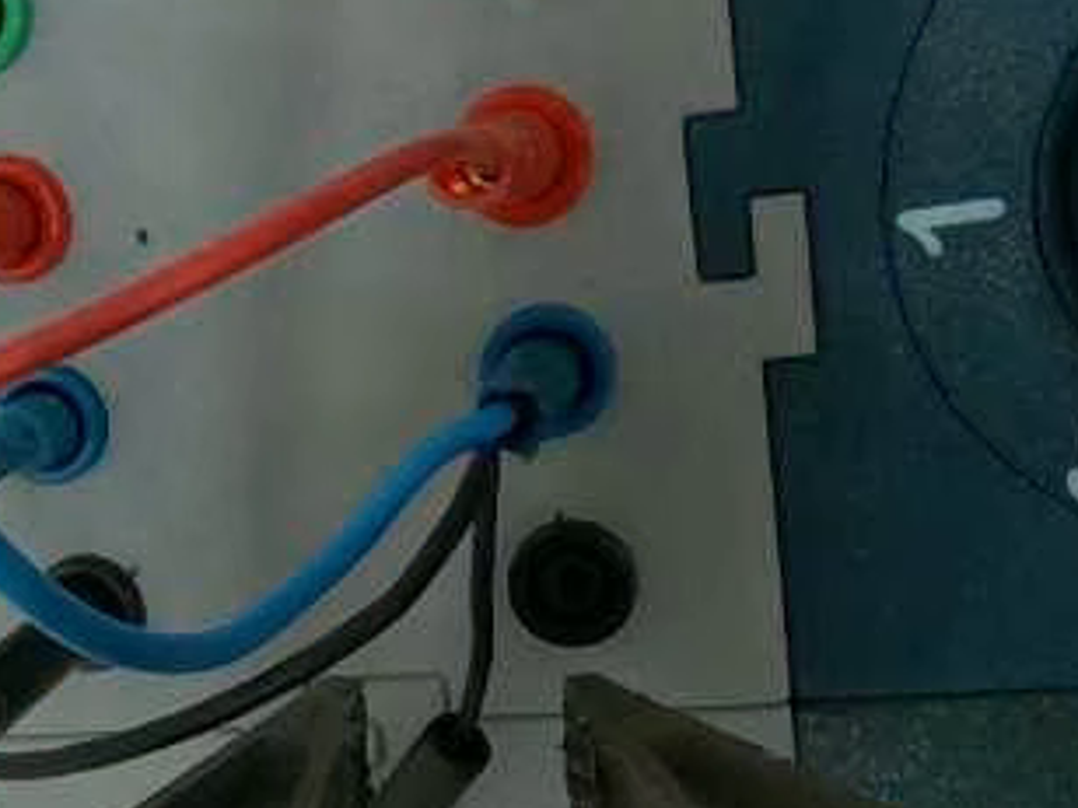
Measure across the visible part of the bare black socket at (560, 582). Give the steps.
Physical span ≈ 1.4 cm
Edge pixels: (509, 582), (638, 582)
Span in the image = 638 - 509 = 129 px
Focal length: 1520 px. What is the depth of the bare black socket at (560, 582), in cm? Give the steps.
Distance = focal length × physical span / span in the image = 1520 × 1.4 / 129 = 16.5 cm
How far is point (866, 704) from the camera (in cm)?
15.8
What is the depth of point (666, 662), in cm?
16.2
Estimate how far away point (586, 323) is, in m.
0.153
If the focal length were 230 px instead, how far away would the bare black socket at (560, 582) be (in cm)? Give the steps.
Distance = focal length × physical span / span in the image = 230 × 1.4 / 129 = 2.5 cm
